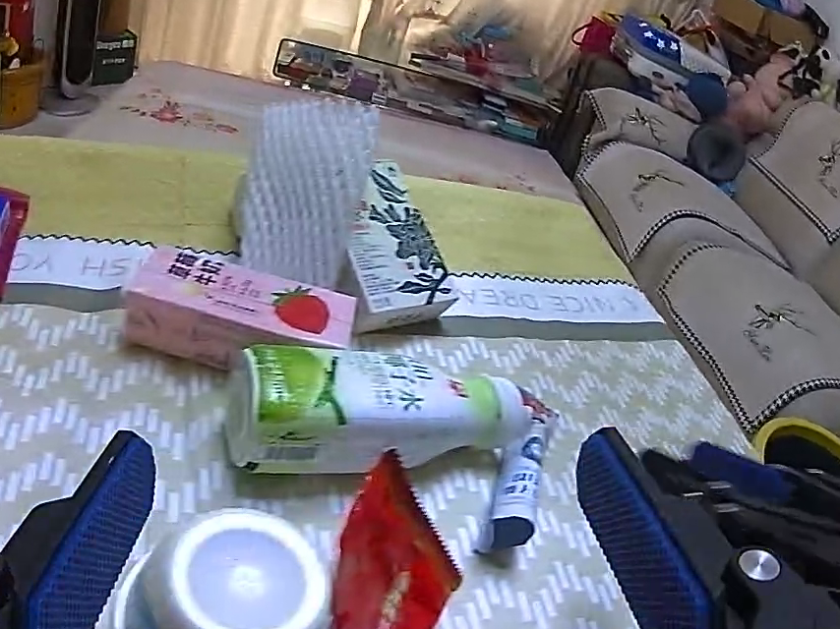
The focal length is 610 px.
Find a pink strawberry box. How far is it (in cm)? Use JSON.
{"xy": [237, 311], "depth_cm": 31.3}
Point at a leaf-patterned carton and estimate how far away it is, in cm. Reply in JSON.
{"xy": [399, 257], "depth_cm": 39.1}
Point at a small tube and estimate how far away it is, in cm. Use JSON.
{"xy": [517, 492], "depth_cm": 26.9}
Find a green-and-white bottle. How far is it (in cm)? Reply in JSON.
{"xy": [365, 414], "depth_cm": 26.2}
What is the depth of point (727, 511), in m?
0.169
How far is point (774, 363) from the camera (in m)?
1.060
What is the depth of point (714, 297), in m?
1.303
